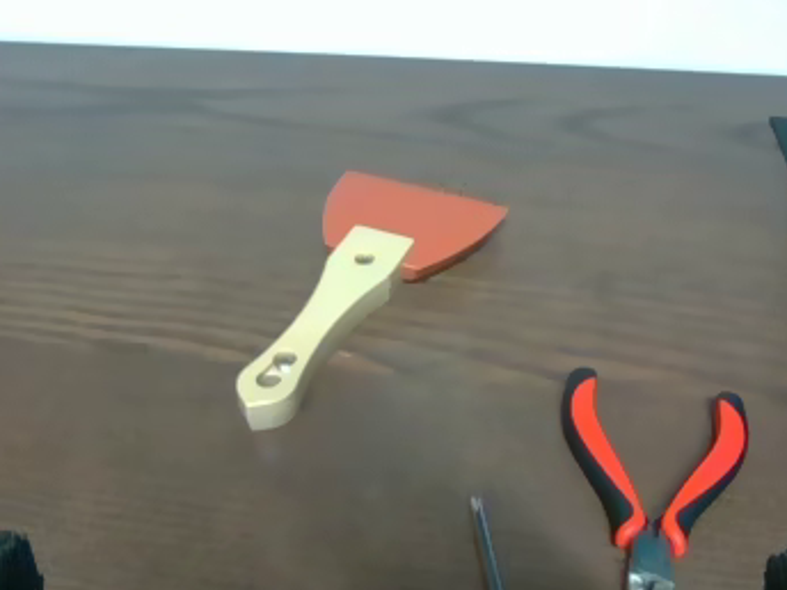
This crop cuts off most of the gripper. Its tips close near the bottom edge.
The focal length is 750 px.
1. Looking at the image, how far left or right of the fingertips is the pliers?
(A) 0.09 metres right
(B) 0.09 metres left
A
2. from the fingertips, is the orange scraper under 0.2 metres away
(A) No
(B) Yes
A
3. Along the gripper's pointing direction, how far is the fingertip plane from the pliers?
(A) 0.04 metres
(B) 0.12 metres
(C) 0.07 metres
B
